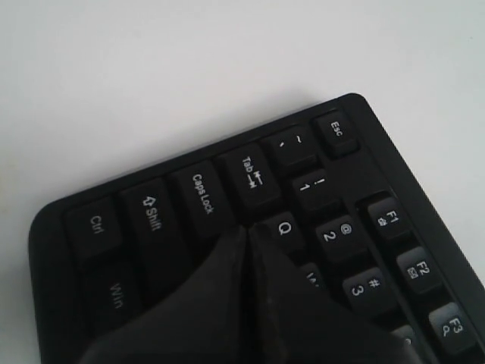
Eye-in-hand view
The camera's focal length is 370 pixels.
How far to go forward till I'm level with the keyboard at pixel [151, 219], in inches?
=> About 0.6 in.
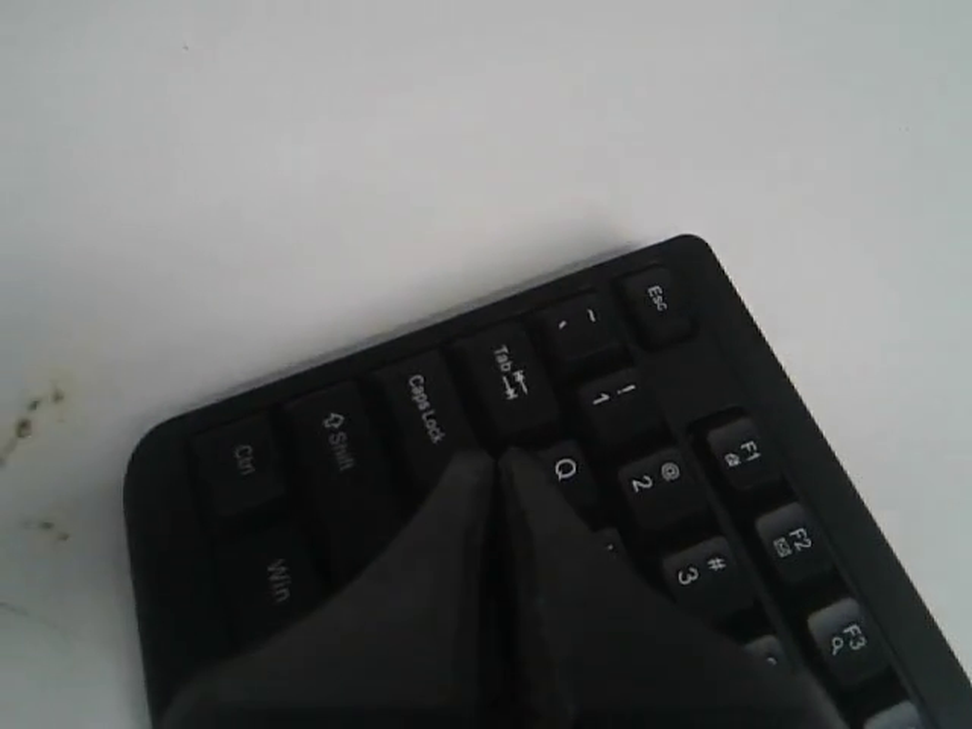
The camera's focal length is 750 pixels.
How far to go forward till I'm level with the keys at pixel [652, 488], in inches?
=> About 1.2 in.
